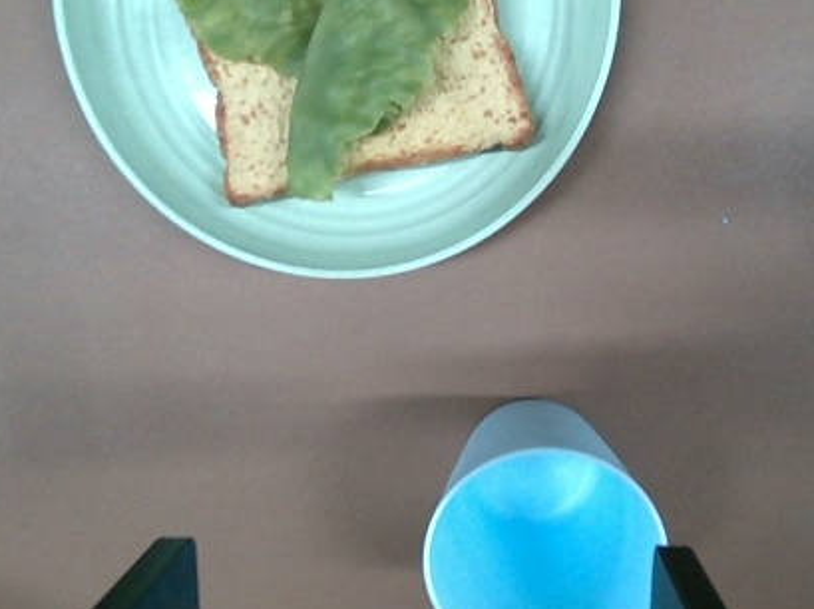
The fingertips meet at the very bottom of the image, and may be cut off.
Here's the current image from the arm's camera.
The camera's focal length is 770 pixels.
Input: Compute the distance from the fingertips to the sky-blue cup near (544, 540). [m] Digits only.
Output: 0.159
